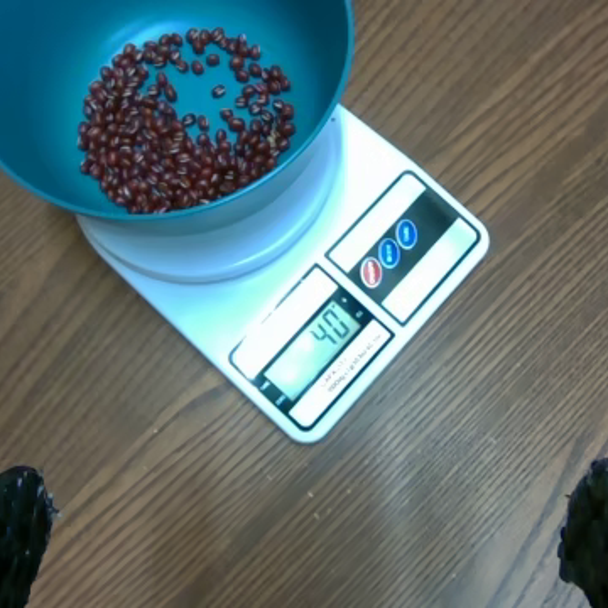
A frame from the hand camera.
How far ahead, along the approach direction, is the display from the gripper fingers?
Options: 2 in | 11 in | 7 in | 4 in
7 in
How far away from the fingertips is the bowl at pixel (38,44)?
Options: 11 in | 5 in
11 in
